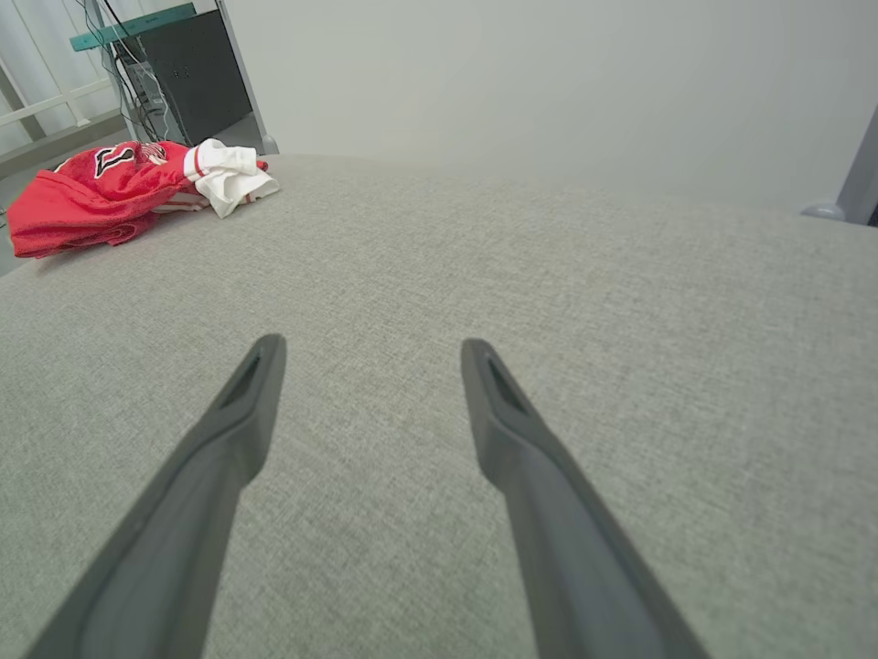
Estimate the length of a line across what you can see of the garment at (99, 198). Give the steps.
Real span ≈ 20.8 cm
Edge pixels: (9, 221), (255, 159)
Apparent span = √((255 − 9)² + (221 − 159)²) = 254 px
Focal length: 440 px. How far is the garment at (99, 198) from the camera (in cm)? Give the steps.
Distance from the camera = focal length × real span / apparent span = 440 × 20.8 / 254 = 36.0 cm
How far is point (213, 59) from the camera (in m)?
1.995
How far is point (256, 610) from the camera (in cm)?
13.3
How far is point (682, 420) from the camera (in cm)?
14.9
